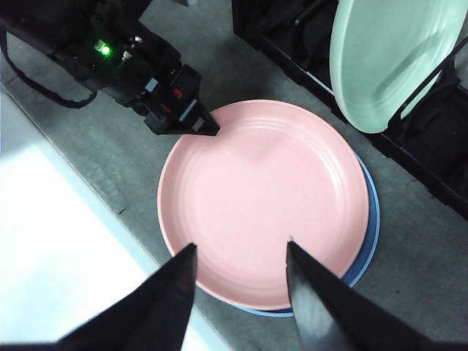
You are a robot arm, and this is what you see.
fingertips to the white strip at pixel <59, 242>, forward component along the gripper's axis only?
About 19.0 cm.

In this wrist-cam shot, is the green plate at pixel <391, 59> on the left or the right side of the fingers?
Right.

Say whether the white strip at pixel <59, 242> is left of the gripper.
Yes.

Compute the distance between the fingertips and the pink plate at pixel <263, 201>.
About 21.7 cm.

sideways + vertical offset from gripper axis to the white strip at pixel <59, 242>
18.6 cm to the left / 11.7 cm down.

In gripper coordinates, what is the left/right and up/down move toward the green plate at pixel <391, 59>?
15.6 cm to the right / 5.9 cm up.

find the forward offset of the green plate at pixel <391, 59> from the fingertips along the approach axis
About 25.7 cm.

